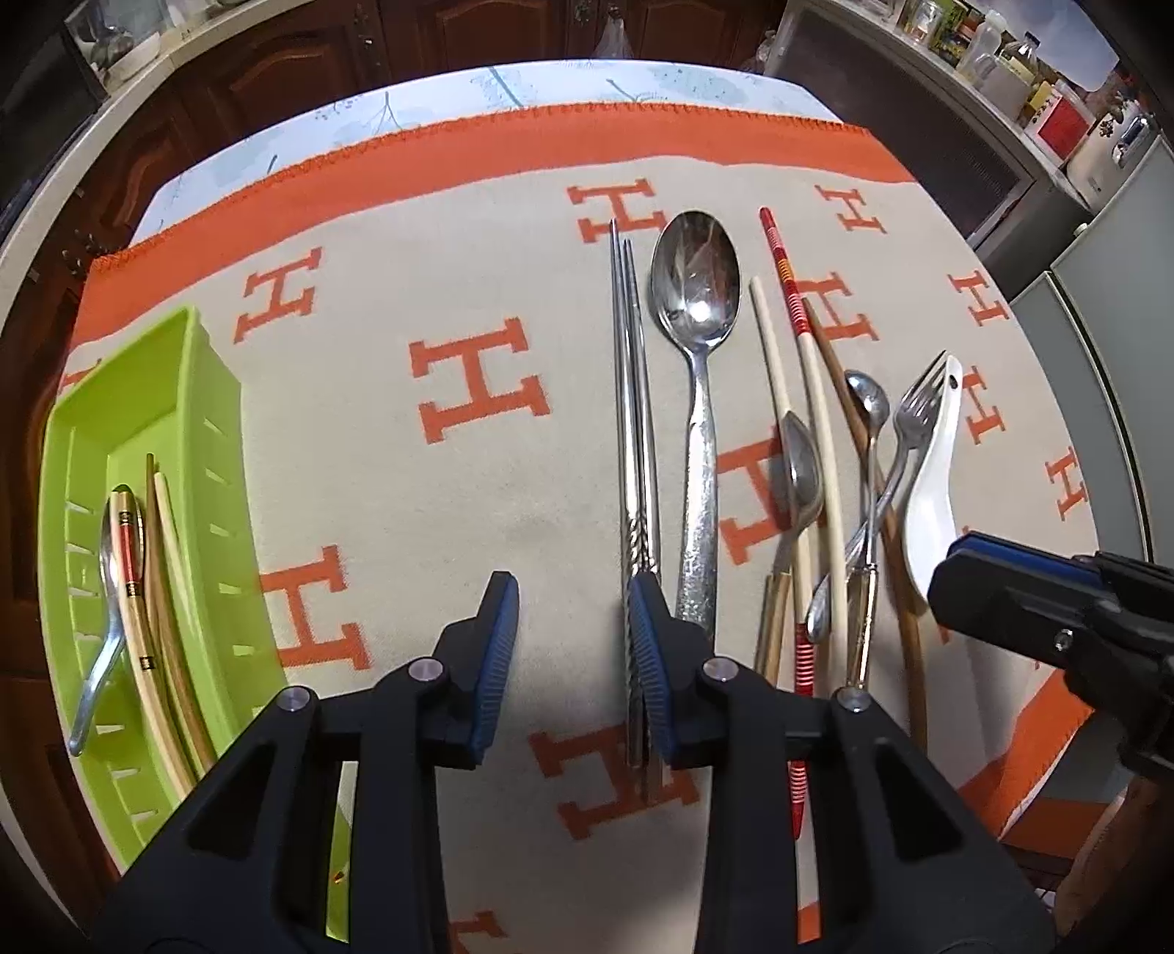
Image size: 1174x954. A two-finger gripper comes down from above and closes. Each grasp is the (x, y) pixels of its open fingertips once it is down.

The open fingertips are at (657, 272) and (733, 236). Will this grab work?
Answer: No

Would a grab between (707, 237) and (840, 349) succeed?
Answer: No

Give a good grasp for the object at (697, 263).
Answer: [[621, 238], [773, 332]]

